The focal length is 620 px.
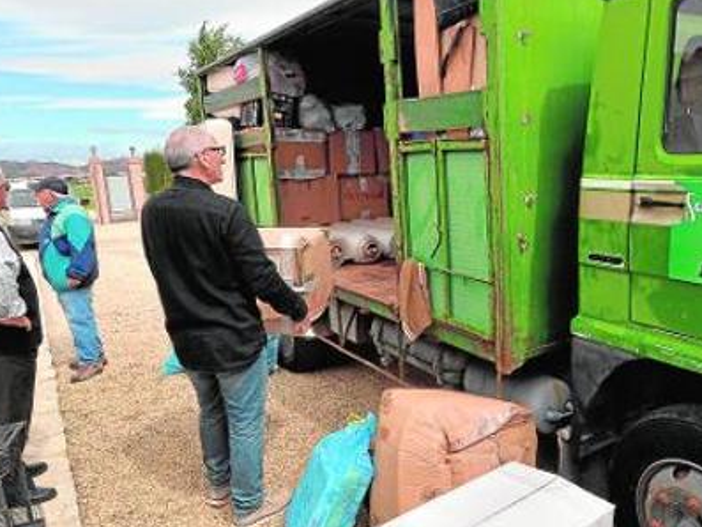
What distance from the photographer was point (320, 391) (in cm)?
504

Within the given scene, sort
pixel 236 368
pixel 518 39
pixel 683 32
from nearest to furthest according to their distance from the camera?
pixel 683 32, pixel 518 39, pixel 236 368

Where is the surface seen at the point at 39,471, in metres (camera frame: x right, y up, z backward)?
(-1.94, -1.30, -3.98)

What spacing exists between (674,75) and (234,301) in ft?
6.79

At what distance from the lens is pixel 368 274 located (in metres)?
4.53

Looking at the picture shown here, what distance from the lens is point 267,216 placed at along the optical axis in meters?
5.23

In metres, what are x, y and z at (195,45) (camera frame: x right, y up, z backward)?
(-4.45, 6.28, -18.01)

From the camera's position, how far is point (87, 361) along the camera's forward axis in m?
5.92

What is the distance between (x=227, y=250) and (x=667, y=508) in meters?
2.12

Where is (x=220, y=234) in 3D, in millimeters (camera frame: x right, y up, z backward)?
(-591, 133, -2839)

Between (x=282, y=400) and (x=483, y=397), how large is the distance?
226 cm

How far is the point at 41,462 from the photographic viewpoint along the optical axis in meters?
4.12

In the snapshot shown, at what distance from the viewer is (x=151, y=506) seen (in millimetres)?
3508

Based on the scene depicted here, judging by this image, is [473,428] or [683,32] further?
[473,428]

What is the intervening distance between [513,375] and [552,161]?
1073mm

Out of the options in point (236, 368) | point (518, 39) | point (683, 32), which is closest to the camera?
point (683, 32)

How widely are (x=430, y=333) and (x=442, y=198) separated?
787 mm

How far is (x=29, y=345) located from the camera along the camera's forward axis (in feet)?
12.0

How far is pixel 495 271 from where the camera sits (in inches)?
105

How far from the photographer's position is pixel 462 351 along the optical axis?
3.32 metres

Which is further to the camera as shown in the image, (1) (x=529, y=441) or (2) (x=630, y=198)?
(1) (x=529, y=441)

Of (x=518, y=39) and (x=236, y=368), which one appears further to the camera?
(x=236, y=368)

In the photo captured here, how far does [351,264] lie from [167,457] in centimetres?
193
